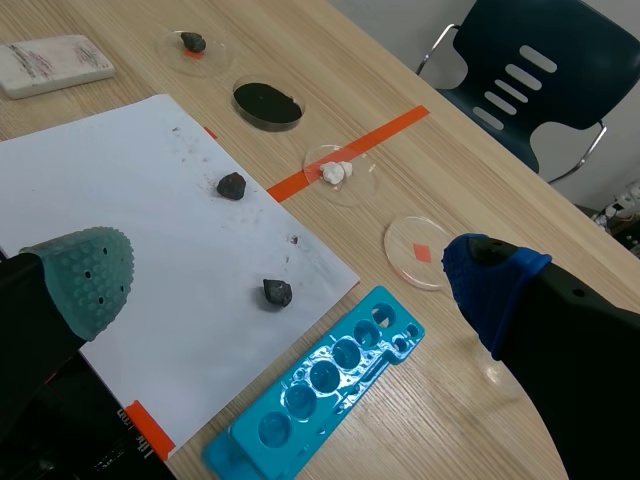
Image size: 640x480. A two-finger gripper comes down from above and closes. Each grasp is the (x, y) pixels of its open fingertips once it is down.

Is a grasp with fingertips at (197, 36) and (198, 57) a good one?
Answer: Yes

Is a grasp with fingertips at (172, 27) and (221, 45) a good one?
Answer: No

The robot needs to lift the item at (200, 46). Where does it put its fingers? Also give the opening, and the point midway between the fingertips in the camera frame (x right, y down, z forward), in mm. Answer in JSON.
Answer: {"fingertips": [[166, 44], [218, 47]], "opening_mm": 64, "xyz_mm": [-167, -242, 488]}

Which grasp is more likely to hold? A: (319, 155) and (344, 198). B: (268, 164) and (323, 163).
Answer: A

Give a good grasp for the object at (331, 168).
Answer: [[328, 159], [346, 192]]

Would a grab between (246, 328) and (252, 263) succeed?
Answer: No

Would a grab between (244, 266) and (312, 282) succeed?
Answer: No

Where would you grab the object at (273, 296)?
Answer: [[249, 283], [299, 310]]

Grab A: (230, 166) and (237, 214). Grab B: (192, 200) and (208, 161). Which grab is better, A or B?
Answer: A

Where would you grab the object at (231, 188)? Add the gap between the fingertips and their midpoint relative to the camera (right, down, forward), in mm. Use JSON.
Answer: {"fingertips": [[207, 182], [254, 193]], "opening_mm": 47, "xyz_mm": [-95, -49, 389]}

